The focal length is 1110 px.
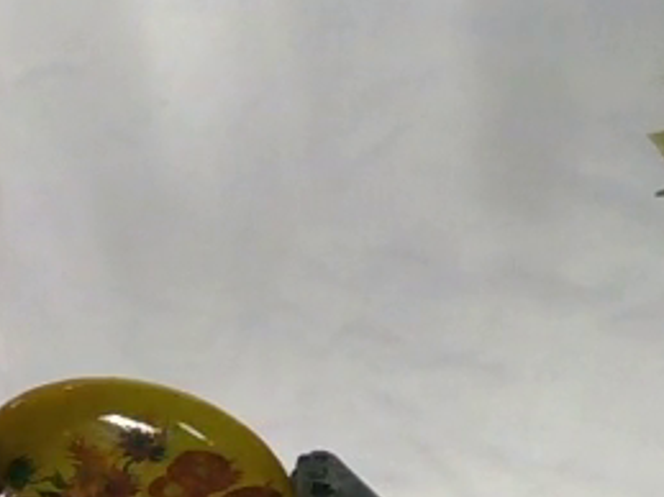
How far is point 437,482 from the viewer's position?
0.30m

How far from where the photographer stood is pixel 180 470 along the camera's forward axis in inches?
5.57

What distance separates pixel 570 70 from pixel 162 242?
0.14 meters

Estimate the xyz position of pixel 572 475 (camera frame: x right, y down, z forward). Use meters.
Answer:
(0.057, 0.055, 0.274)

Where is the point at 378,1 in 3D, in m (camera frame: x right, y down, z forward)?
(0.010, -0.058, 0.272)

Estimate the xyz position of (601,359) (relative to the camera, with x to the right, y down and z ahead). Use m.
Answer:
(0.060, 0.026, 0.263)

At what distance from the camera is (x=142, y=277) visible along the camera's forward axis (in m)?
0.34

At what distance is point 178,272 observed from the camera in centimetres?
33.4

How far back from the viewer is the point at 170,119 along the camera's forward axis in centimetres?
32.0

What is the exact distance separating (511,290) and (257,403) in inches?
3.67

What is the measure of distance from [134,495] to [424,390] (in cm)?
16.0

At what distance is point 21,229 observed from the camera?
37.3cm

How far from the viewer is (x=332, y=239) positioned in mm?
298

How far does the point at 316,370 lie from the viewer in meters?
0.31

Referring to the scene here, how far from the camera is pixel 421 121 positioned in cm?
27.4

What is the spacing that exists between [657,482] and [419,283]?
0.239ft

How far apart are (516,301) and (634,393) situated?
34 millimetres
